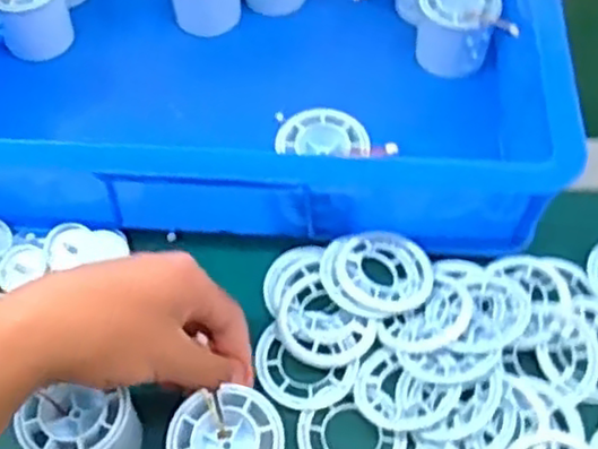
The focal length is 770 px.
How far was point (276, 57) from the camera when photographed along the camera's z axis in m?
0.622

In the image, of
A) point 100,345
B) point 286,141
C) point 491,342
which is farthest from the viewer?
point 286,141

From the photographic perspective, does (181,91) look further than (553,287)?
Yes

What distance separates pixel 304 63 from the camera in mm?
623

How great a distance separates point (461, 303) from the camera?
0.440m

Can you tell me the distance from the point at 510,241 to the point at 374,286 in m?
0.089

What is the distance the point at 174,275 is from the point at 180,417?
71 mm

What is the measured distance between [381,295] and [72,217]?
202 millimetres

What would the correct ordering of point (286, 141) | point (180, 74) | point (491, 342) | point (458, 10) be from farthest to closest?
point (180, 74)
point (458, 10)
point (286, 141)
point (491, 342)

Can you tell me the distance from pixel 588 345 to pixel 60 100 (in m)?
0.403

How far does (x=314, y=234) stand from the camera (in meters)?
0.477

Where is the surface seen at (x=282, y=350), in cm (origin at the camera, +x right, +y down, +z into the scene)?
(-1.0, 7.2, 44.5)

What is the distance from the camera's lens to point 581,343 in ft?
1.411

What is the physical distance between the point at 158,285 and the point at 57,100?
10.86 inches

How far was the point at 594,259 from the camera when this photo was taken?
47.0cm

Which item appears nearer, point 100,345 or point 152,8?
point 100,345

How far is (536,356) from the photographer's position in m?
0.438

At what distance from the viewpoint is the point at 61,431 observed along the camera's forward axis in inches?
15.11

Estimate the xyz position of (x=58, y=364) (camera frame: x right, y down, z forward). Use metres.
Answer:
(-0.100, 0.058, 0.320)

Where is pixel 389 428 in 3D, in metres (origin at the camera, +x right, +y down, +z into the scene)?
(0.049, 0.110, 0.420)

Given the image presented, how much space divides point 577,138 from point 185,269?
0.220m

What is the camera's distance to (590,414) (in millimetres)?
423

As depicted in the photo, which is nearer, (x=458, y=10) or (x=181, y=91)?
(x=458, y=10)
